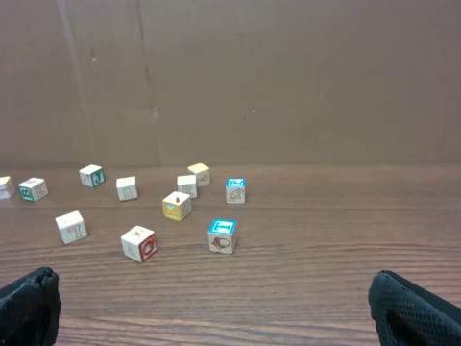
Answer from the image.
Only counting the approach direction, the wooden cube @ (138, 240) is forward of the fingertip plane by 23.6 cm.
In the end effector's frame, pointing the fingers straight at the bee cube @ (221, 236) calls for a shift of 0.2 cm left and 16.1 cm down.
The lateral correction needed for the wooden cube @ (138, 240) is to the left.
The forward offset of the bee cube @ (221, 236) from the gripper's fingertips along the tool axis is 24.5 cm.
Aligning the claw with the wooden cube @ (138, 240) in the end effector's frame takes 10.2 cm left and 16.1 cm down.
